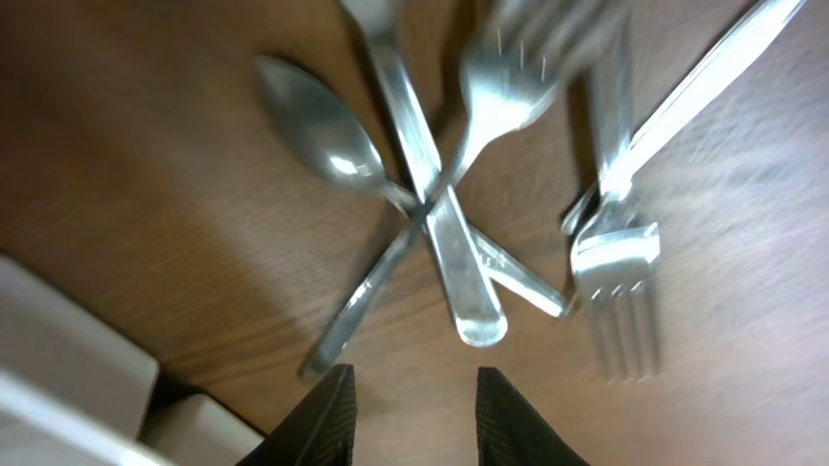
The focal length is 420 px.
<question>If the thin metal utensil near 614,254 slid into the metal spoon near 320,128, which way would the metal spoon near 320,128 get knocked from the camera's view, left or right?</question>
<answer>left</answer>
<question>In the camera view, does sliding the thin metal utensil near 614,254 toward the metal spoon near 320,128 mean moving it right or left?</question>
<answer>left</answer>
